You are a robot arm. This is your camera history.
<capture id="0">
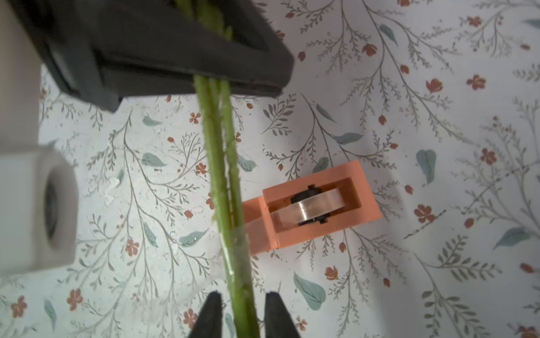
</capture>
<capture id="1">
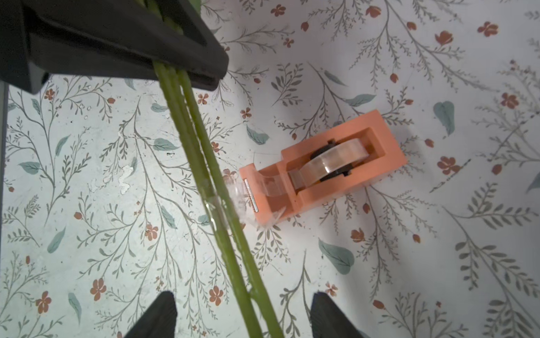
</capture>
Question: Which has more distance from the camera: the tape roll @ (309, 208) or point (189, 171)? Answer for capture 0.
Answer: Point (189, 171).

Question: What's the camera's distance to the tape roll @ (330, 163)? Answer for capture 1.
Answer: 16.8 cm.

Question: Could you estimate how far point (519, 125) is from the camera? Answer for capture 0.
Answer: 25.6 cm.

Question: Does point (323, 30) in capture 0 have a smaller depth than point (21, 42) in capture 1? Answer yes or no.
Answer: No.

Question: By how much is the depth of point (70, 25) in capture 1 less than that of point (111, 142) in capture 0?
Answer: 18.1 cm.

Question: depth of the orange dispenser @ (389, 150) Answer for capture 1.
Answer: 17.7 cm.

